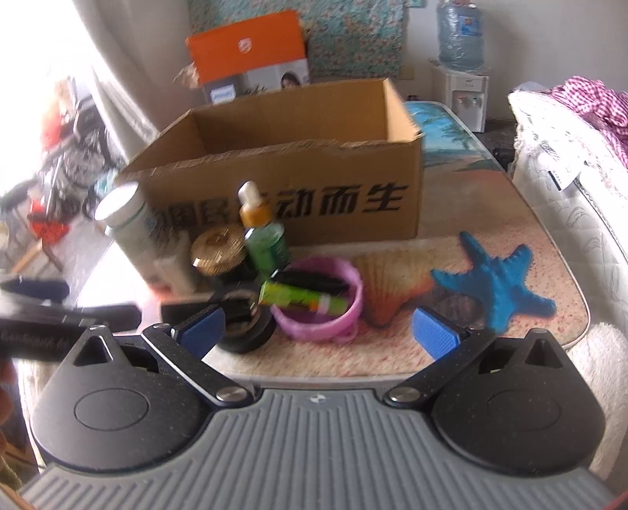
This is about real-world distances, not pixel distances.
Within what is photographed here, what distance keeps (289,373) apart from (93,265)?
54.43 inches

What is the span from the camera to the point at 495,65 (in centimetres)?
131.6

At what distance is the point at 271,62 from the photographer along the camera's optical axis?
976mm

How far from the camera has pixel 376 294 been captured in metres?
0.260

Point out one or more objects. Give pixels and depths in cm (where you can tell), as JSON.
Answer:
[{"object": "green tube", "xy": [302, 300], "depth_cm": 22.9}, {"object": "water dispenser", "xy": [463, 59]}, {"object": "blue starfish", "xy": [498, 284], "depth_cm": 24.1}, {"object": "bed", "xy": [569, 188]}]

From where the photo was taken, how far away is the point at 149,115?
1.158m

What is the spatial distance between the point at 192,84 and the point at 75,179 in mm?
1074

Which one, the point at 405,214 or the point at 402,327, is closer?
the point at 402,327

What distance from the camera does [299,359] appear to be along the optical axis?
0.224 meters

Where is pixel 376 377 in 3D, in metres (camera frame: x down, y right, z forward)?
(0.104, 0.045, 0.204)

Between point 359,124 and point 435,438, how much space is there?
0.431 meters

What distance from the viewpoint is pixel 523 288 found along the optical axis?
0.231 m

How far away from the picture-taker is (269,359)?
0.743 feet

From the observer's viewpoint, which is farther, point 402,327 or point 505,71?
point 505,71

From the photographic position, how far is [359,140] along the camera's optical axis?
17.09 inches

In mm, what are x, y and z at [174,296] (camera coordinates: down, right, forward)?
(61, -155, 287)

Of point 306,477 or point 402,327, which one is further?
point 402,327

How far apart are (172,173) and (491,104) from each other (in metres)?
1.933
